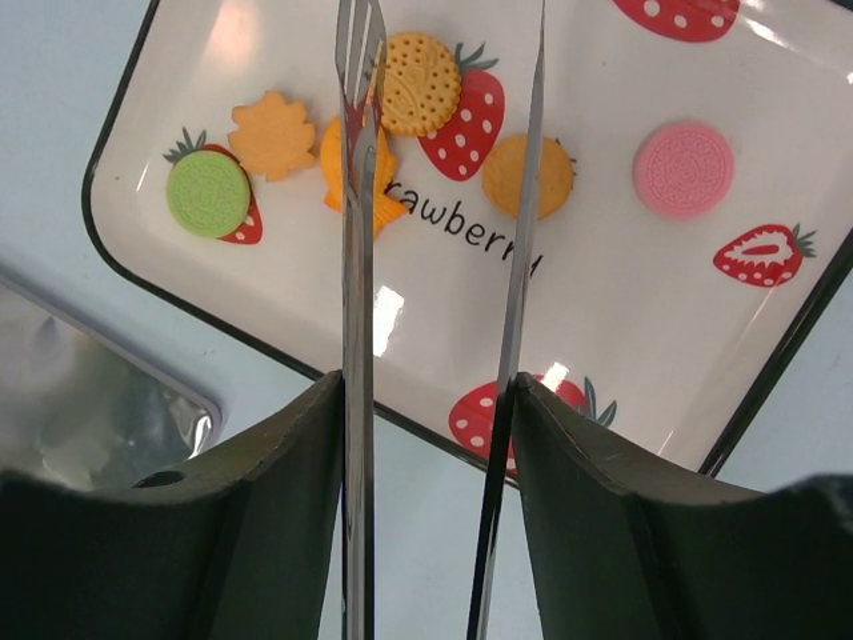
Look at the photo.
**Would choosing the green disc at pixel column 208, row 192 be an error if the request was for whichever of the green disc at pixel column 208, row 192 and the round tan cookie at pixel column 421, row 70 is further left in the image?**
no

**With a barrier placed midway between the round tan cookie and the green disc at pixel column 208, row 192, which side of it in the image, left or right, would the arm reach to grab the round tan cookie?**
right

